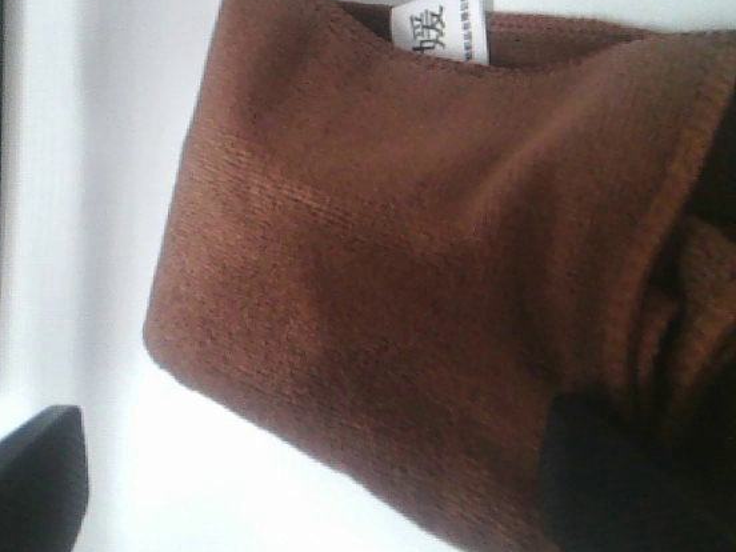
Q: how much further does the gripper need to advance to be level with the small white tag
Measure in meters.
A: roughly 0.069 m
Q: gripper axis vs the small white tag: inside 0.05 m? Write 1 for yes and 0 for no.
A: 0
